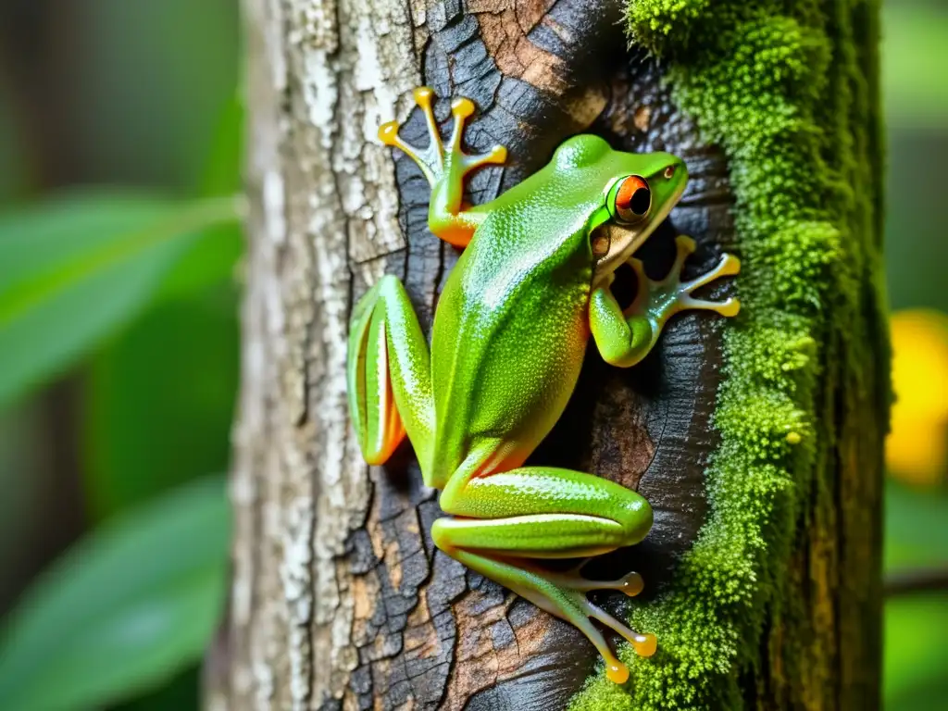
Range to the spot at [299, 452], in cm? Write numbers in words.
Seventeen centimetres.
Please tell me the depth of the green tree frog at [522, 357] as seen from the camera. Answer in cm. Write numbers in words.
Fourteen centimetres.
How far does the camera sit from the spot at [332, 109], in cm? Write numbers in words.
Sixteen centimetres.
